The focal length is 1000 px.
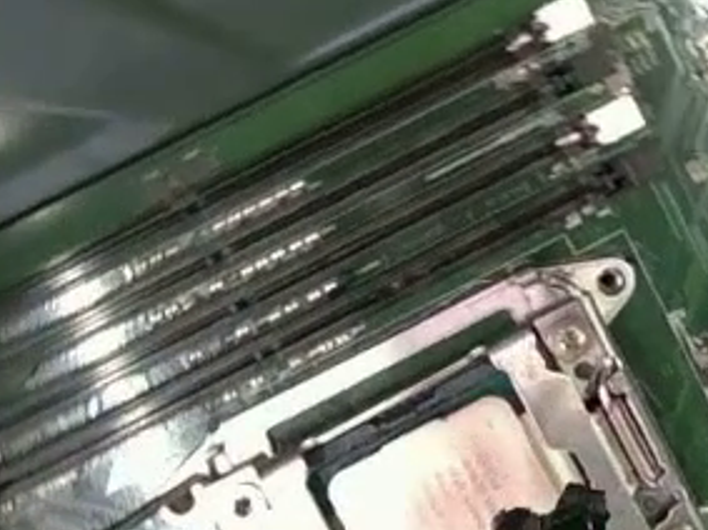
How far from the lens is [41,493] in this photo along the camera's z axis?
207 mm

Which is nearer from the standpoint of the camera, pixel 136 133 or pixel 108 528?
pixel 136 133

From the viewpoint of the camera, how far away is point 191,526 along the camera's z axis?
205mm

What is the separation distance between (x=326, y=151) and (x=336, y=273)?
2.4cm

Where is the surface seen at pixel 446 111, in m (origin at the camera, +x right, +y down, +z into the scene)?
(0.018, -0.030, 0.189)

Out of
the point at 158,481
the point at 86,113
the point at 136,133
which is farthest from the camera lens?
the point at 158,481

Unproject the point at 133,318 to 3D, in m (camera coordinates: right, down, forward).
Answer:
(-0.042, 0.010, 0.200)

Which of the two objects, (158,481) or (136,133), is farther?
(158,481)

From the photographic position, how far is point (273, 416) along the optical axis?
200mm

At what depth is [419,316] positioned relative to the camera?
0.195 m

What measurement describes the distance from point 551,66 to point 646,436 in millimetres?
74

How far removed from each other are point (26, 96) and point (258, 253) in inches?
3.07

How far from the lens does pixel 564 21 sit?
169mm

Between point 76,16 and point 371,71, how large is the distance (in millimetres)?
97

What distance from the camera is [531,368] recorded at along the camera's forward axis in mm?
190

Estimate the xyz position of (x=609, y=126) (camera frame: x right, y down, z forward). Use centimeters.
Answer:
(4.6, -2.5, 17.2)

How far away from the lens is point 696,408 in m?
0.195

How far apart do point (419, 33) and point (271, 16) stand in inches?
2.15

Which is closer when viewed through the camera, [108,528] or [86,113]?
[86,113]

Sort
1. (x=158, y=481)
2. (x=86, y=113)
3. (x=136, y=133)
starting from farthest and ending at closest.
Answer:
(x=158, y=481) > (x=136, y=133) > (x=86, y=113)

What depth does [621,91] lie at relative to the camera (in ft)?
0.586

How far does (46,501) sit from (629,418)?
115 mm

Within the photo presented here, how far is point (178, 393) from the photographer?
202 millimetres
